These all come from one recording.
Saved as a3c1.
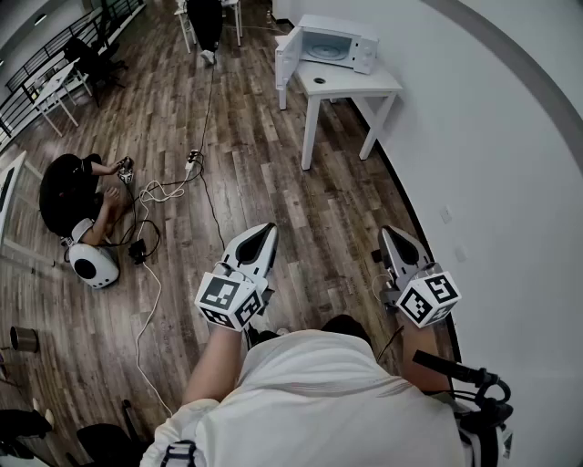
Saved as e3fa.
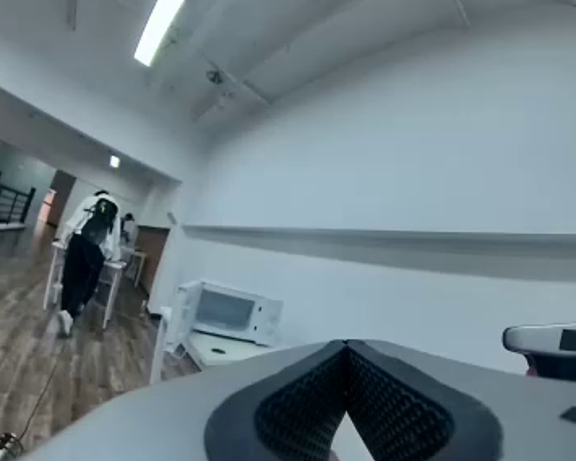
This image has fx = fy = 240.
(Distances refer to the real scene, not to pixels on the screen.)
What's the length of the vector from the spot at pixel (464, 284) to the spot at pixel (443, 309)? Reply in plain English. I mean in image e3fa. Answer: It's about 0.131 metres.
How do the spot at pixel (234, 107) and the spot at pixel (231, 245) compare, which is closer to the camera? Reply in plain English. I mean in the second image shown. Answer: The spot at pixel (231, 245), by the look of it.
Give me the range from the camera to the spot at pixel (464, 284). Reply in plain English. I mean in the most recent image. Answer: The camera is 0.785 metres from the spot at pixel (464, 284).
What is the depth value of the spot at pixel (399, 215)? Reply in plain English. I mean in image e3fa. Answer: I'd estimate 1.018 metres.
